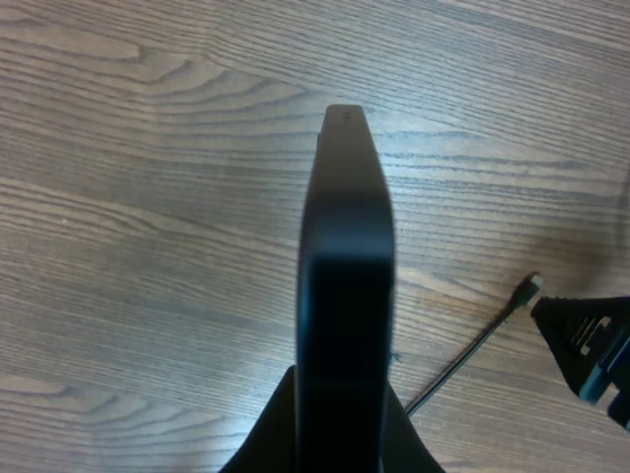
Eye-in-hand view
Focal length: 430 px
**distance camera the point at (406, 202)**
351 mm or so.

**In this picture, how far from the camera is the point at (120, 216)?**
Looks like 340 mm.

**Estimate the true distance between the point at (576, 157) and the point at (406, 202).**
Roughly 149 mm.

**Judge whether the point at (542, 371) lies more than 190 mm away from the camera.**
yep

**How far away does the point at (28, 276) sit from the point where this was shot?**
The point at (28, 276) sits about 343 mm away.

